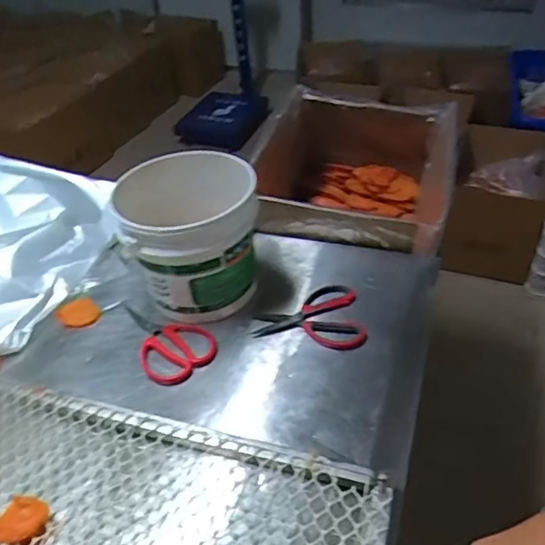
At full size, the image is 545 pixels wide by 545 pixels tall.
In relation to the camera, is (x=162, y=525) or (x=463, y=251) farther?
(x=463, y=251)

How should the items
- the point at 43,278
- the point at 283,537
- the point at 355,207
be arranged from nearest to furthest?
the point at 283,537 < the point at 43,278 < the point at 355,207

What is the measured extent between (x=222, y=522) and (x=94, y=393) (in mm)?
242

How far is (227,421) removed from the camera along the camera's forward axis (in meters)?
0.63

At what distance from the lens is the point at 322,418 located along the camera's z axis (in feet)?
2.06

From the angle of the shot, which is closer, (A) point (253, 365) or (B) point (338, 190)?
(A) point (253, 365)

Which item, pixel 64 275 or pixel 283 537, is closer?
pixel 283 537

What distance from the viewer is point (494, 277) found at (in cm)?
161.3

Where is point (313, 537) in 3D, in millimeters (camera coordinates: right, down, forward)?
(39, 257, 519)

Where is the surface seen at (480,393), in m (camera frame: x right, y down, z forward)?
(0.551, 0.322, 1.419)

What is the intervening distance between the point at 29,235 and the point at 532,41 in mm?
2161

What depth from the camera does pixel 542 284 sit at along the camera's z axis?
1.53m

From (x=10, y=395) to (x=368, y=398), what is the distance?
43.4 cm

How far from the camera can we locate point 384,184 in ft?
3.71

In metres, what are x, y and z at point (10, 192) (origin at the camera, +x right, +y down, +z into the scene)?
(-0.440, -0.135, 0.899)

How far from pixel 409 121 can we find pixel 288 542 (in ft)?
2.60

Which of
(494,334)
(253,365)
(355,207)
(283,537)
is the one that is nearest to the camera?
(283,537)

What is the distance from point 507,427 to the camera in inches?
54.74

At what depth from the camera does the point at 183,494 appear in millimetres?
564

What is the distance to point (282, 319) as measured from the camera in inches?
29.23

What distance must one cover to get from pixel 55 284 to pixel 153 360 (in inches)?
8.05

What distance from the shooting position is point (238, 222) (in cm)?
66.7

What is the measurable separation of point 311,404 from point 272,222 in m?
0.34
